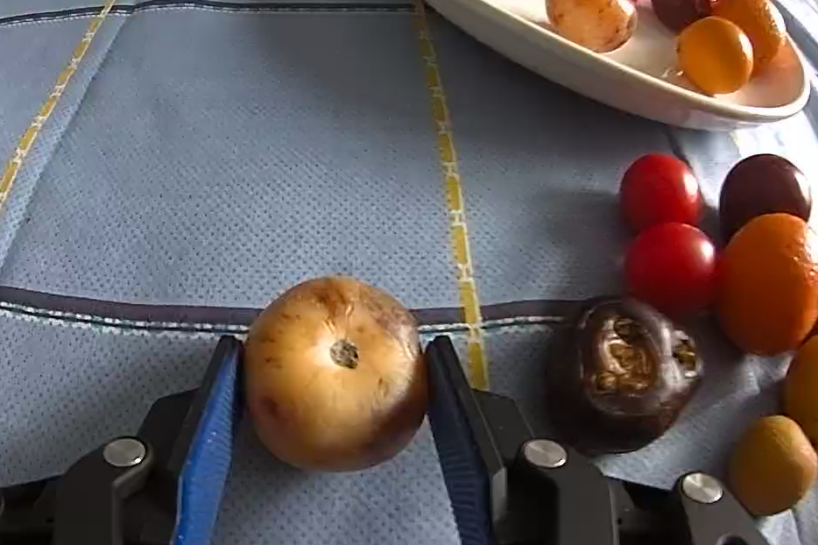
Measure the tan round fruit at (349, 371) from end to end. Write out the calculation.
True span ≈ 3.9 cm
Edge pixels: (243, 397), (423, 353)
Span in pixels = √((423 - 243)² + (397 - 353)²) = 185 px
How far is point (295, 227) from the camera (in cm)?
16.4
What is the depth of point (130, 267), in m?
0.152
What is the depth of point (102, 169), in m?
0.175
